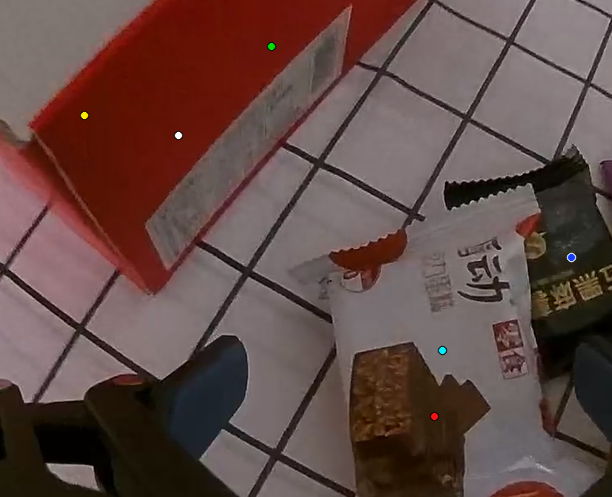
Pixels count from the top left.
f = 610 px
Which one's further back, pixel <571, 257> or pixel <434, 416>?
Comparing how far pixel <571, 257> and pixel <434, 416> are from the camera, the farther is pixel <571, 257>.
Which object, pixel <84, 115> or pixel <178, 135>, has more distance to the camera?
Out of pixel <84, 115> and pixel <178, 135>, the one further from the camera is pixel <178, 135>.
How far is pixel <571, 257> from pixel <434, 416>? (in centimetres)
Pixel <434, 416> lies at a distance from pixel <571, 257> of about 7 cm.
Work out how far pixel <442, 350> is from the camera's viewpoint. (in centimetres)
Relative to the camera, pixel <442, 350> sits at a depth of 16 cm.
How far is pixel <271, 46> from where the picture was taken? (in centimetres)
In this image, the depth of pixel <271, 46> is roughly 16 cm.
